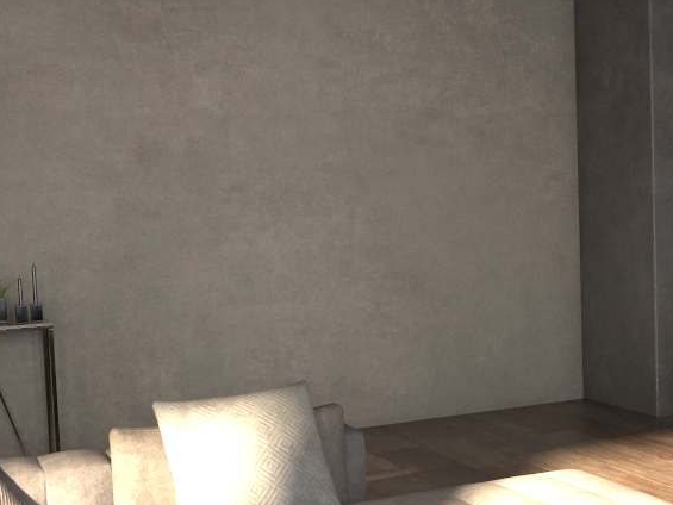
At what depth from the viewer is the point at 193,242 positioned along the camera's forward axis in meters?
5.89

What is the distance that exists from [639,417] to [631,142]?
1.66 m

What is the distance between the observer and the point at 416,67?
6.38 metres

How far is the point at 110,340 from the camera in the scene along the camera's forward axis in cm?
573

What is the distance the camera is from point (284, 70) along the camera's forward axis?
6.06m

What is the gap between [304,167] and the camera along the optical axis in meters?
6.13

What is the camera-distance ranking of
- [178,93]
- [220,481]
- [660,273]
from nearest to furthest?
[220,481] < [178,93] < [660,273]

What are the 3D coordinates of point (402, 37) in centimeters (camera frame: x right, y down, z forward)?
(39, -129, 634)

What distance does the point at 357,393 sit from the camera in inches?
248

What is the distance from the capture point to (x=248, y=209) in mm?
6009

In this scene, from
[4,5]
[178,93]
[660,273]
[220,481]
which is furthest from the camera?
[660,273]

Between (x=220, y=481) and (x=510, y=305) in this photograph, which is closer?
(x=220, y=481)

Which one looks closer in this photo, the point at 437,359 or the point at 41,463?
the point at 41,463

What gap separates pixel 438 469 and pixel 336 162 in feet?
6.36

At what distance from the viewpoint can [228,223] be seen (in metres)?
5.97

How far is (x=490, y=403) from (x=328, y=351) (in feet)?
3.85

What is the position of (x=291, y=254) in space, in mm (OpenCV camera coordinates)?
(-262, 11, 6115)

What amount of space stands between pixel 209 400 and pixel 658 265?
3684 millimetres

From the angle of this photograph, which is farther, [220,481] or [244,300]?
[244,300]

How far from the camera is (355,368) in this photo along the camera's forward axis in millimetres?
6296

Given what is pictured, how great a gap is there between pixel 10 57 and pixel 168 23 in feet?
2.84

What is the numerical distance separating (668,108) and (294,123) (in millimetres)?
2208

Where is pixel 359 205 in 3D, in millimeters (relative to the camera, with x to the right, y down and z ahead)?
(136, -279, 6269)
